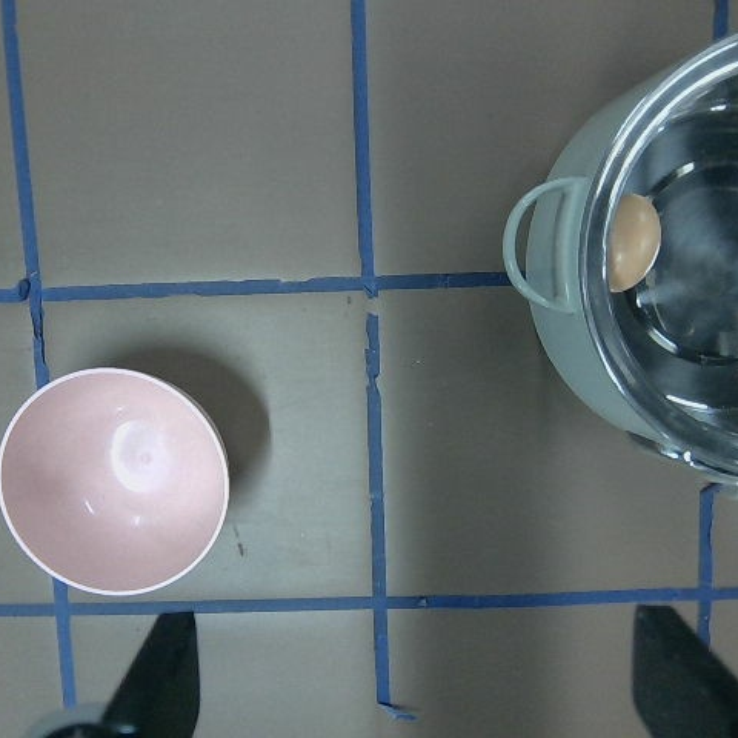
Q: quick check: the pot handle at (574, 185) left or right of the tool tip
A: right
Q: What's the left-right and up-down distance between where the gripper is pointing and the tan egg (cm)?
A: right by 15.3, up by 11.0
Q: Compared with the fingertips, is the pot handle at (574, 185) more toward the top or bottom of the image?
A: Top.
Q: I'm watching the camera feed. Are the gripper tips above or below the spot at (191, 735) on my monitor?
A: Above.
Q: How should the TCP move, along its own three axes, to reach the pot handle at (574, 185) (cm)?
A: right by 10.2, up by 13.1, forward by 23.5
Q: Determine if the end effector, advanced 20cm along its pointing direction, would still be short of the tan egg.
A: Yes.
